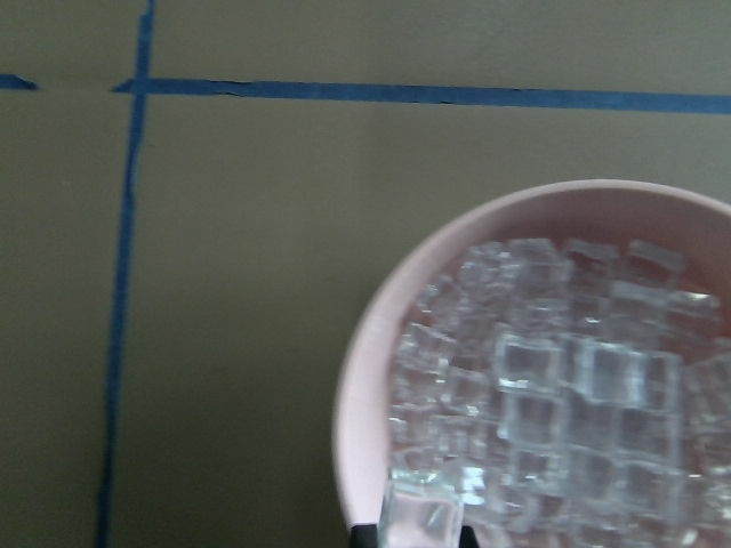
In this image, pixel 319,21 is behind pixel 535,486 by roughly 8.1 centimeters.
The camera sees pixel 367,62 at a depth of 31.4 centimeters.
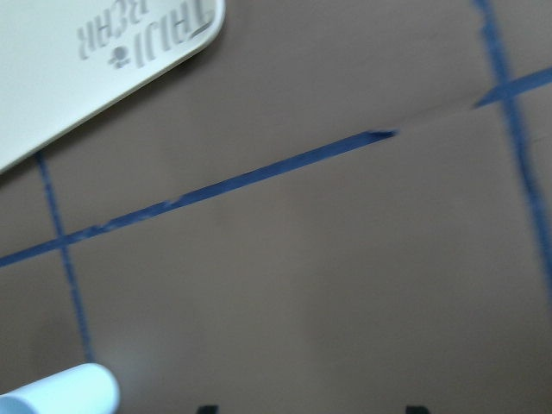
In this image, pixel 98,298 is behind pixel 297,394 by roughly 5.5 centimeters.
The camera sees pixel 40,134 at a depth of 38.8 centimeters.
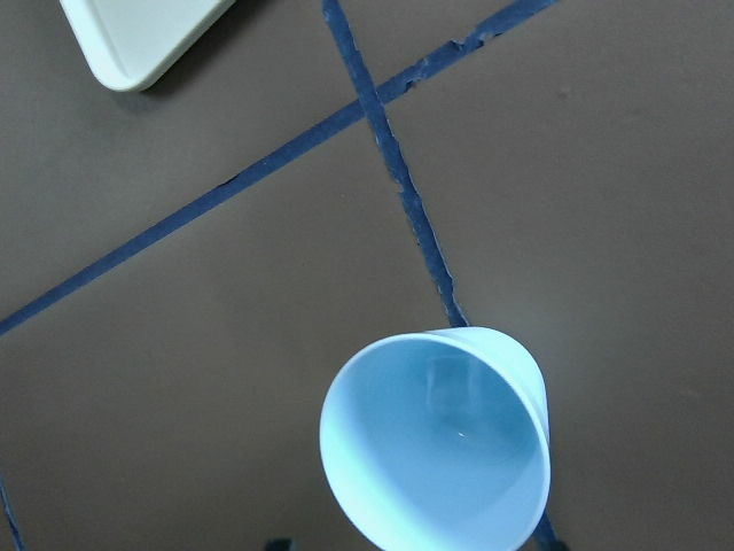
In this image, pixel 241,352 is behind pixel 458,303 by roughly 5.7 centimeters.
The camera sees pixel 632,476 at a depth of 22.0 centimeters.
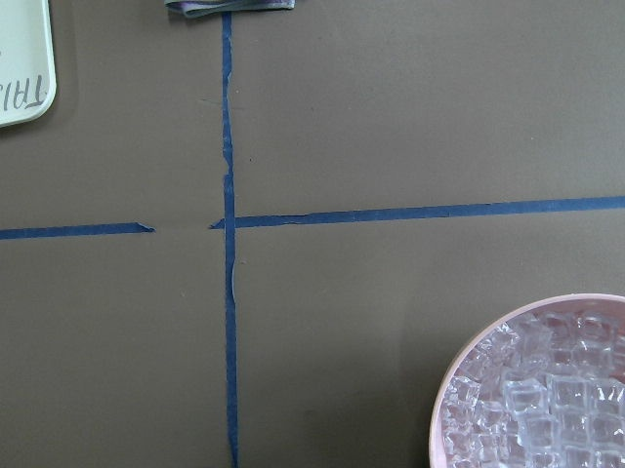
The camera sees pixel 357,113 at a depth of 41.0 centimeters.
